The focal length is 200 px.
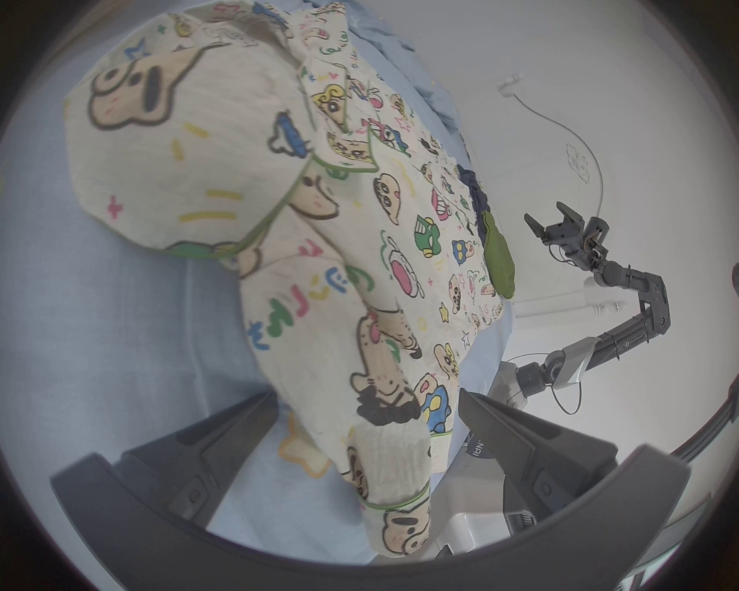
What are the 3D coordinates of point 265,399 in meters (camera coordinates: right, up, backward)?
(-0.042, -0.043, -0.069)

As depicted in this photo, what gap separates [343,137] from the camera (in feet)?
0.429

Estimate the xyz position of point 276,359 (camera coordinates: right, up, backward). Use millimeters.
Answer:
(-34, -24, -68)

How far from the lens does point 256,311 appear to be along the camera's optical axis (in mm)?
66

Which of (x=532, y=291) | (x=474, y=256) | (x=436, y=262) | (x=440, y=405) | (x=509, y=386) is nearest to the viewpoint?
(x=440, y=405)

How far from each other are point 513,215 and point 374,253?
1.059 metres

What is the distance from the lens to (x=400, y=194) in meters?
0.183

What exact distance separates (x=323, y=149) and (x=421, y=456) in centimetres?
18.1

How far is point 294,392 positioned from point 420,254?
0.171 meters

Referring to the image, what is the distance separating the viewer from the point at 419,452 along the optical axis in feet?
0.299

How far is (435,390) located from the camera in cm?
15.0

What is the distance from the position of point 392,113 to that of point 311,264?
27.8 cm

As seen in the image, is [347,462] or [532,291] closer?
[347,462]

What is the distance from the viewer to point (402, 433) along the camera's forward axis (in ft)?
0.299

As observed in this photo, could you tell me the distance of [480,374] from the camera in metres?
0.292

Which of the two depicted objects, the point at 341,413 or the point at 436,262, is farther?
the point at 436,262

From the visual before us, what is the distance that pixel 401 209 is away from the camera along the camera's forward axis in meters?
0.184

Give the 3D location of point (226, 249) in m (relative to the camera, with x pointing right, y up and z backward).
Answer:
(-0.053, 0.017, -0.063)

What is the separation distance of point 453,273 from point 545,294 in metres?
0.870

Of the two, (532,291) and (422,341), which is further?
(532,291)

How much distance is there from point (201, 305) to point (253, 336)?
24mm

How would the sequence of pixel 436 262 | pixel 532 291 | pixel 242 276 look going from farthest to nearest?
pixel 532 291 → pixel 436 262 → pixel 242 276

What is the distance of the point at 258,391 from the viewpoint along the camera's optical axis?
2.78 inches
